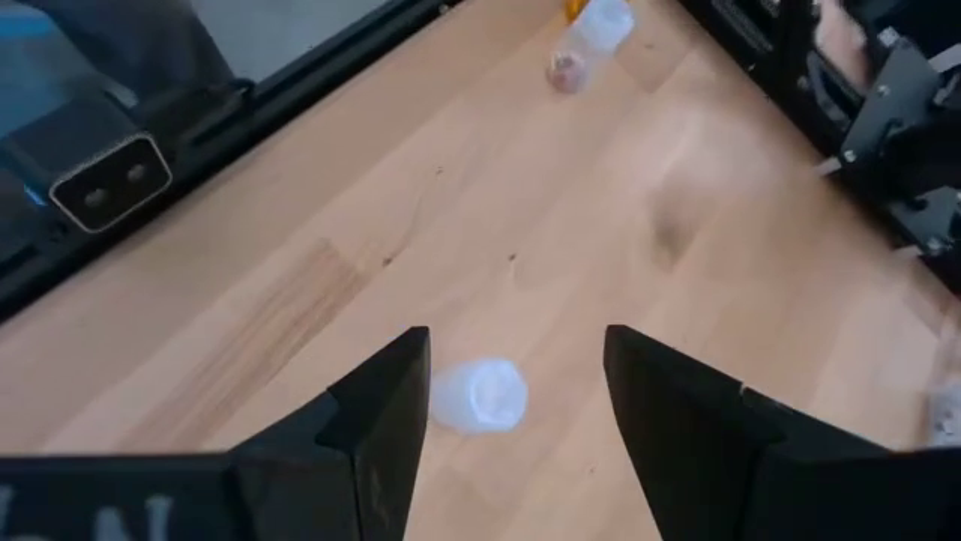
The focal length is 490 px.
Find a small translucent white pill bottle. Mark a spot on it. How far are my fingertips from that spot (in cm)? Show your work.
Where the fingertips would meet: at (527, 350), depth ≈ 10.9 cm
Small translucent white pill bottle: at (481, 394), depth ≈ 21.3 cm
Ahead = object depth − fingertip depth = 21.3 − 10.9 = 10.4 cm
Right of the fingertips ≈ -1.0 cm
Down from the fingertips ≈ 3.7 cm
Distance = √(ahead² + right² + down²) = √(10.4² + (-1.0)² + 3.7²) = 11.1 cm
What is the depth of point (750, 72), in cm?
42.6
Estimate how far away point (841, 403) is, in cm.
36.3
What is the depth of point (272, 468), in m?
0.04
